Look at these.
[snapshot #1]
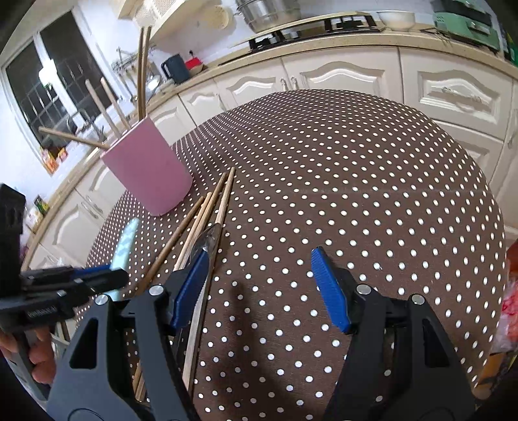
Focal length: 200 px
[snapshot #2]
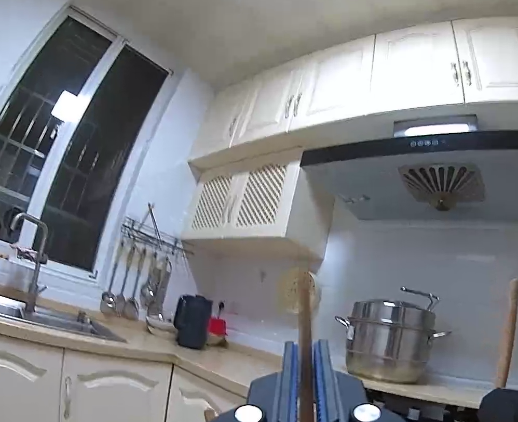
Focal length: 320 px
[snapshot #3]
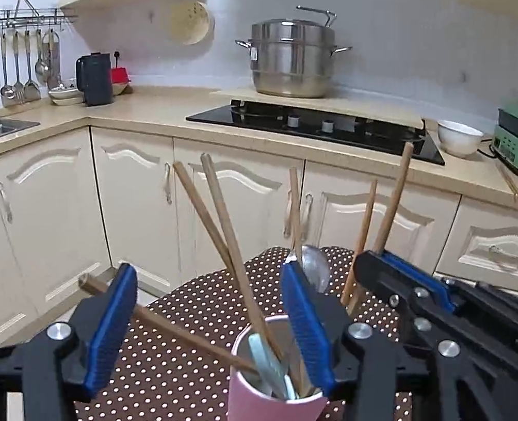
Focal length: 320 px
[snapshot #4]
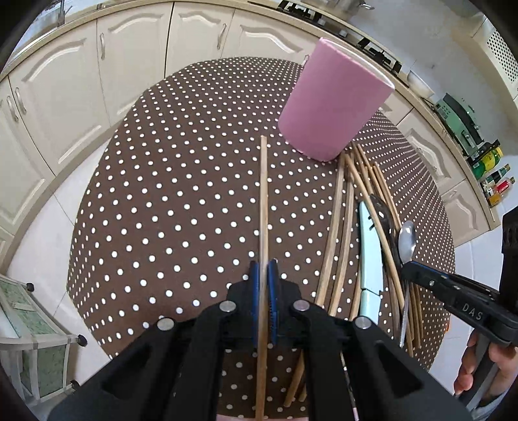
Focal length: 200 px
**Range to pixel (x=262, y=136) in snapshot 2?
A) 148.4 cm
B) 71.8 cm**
A) 148.4 cm

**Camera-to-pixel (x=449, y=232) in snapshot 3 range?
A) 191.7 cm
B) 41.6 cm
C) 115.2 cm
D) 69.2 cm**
D) 69.2 cm

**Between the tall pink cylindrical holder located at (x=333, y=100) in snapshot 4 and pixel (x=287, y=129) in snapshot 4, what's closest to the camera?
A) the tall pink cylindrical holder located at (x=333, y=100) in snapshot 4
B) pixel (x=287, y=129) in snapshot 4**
A) the tall pink cylindrical holder located at (x=333, y=100) in snapshot 4

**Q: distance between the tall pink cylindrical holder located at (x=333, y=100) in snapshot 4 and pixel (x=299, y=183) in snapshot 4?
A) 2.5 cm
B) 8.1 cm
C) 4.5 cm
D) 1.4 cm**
B) 8.1 cm

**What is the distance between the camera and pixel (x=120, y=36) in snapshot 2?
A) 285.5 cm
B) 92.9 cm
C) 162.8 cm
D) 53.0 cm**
C) 162.8 cm

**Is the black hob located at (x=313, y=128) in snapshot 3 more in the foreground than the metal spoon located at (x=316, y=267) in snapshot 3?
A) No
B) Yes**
A) No

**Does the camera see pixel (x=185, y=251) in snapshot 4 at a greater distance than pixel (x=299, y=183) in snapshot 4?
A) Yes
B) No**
B) No

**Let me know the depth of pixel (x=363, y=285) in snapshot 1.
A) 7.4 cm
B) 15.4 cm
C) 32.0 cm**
A) 7.4 cm

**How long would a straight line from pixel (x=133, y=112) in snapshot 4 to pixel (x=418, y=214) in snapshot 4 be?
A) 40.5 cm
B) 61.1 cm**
A) 40.5 cm

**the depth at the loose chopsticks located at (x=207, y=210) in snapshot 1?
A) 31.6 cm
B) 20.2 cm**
B) 20.2 cm

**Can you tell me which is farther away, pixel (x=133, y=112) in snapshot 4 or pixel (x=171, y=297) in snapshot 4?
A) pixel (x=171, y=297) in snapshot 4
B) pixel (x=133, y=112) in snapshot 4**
B) pixel (x=133, y=112) in snapshot 4

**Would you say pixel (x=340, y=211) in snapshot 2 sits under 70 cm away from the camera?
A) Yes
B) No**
B) No

